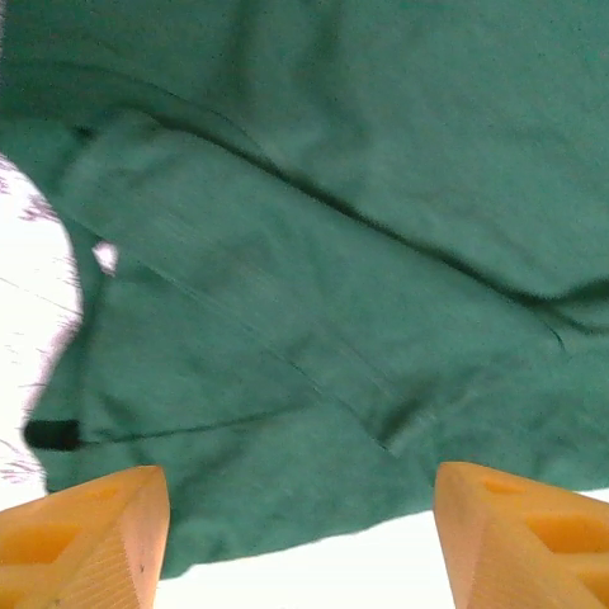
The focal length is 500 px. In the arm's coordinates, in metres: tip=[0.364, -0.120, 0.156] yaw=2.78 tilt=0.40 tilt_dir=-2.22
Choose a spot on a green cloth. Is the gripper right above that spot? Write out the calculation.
Green cloth: at (399, 221)
Spot straight below the gripper: (263, 358)
Error right in the picture ≈ 0.065 m
Error up in the picture ≈ 0.064 m
Picture right, in the arm's axes = (cos(yaw), sin(yaw)) = (cos(2.78), sin(2.78)) = (-0.935, 0.354)
Picture up, in the arm's axes = (-sin(yaw), cos(yaw)) = (-0.354, -0.935)
Move = error right · picture right + error up · picture up = 0.065 · (-0.935, 0.354) + 0.064 · (-0.354, -0.935) = (-0.083, -0.037) m
Goal = tip + move = (0.364, -0.120) + (-0.083, -0.037) = (0.281, -0.157) m
Distance to move = √((-0.083)² + (-0.037)²) = 0.091 m
Lined up (within 0.02 m)? 0.091 ≥ 0.02, so no
